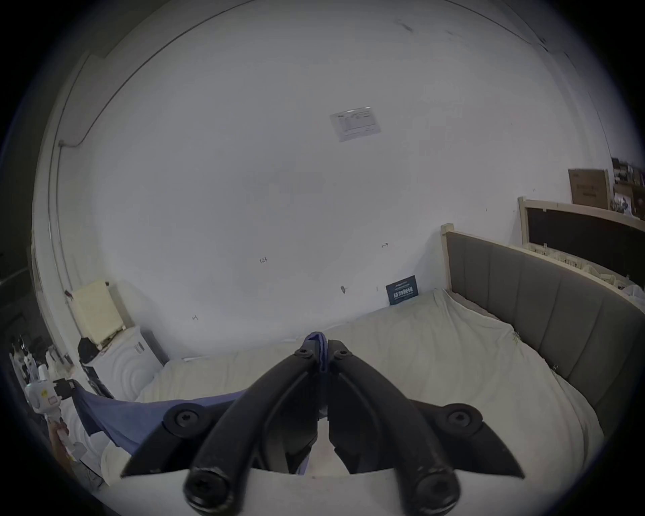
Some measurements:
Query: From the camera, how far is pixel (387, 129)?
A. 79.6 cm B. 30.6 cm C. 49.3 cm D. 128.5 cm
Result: A
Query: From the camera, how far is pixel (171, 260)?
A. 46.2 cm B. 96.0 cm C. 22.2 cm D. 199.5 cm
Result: B
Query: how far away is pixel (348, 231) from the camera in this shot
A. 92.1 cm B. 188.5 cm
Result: A
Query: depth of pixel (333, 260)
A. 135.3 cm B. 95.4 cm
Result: B
